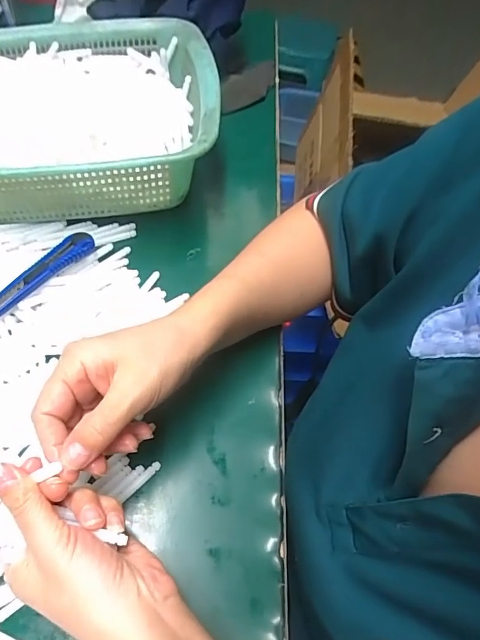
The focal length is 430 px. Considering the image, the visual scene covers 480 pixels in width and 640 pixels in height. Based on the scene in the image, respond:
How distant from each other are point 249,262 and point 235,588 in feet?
0.75

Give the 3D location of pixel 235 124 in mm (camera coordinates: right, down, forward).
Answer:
(-13, -216, 558)

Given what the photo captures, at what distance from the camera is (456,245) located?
0.770ft

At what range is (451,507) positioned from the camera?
0.19 m

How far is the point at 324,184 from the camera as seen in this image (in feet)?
2.29

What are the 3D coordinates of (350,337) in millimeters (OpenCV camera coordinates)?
(67, 15, 295)

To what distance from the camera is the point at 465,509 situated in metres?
0.19

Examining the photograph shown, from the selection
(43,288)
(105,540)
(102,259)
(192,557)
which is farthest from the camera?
(102,259)

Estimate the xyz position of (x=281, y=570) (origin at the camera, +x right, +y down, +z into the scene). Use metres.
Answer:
(0.027, 0.167, 0.271)

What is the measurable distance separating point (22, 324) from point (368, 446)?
279 millimetres

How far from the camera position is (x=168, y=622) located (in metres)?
0.19

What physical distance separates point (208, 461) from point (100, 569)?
0.435ft

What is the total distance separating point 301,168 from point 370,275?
1.716 feet

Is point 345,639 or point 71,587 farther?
point 345,639

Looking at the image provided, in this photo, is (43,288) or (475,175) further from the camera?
(43,288)

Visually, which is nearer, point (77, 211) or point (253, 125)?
point (77, 211)

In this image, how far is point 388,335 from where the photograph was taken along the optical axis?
10.41 inches

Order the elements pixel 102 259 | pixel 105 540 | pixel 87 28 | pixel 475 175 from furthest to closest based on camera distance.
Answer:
pixel 87 28 → pixel 102 259 → pixel 475 175 → pixel 105 540

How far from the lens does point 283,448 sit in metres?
0.33

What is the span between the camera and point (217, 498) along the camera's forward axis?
11.58 inches

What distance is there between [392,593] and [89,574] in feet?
0.49

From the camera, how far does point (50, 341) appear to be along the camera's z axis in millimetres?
341

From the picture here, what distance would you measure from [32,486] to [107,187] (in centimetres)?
27.7
